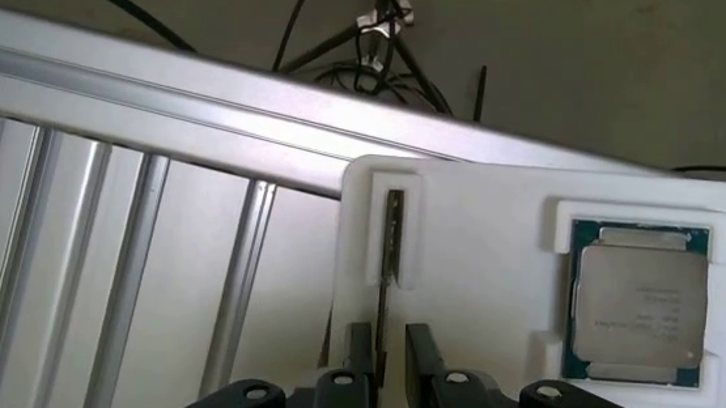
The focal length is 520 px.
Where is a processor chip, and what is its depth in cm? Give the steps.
Pixel: (639, 276)
Edges: (631, 381), (642, 225)
Span in pixels = √((642 − 631)² + (381 − 225)²) = 156 px
True span ≈ 5.1 cm
Distance from the camera = focal length × true span ÷ span in pixels = 520 × 5.1 ÷ 156 = 17.0 cm
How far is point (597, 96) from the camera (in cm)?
104.2
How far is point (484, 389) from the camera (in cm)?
10.4
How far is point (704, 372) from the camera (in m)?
0.167
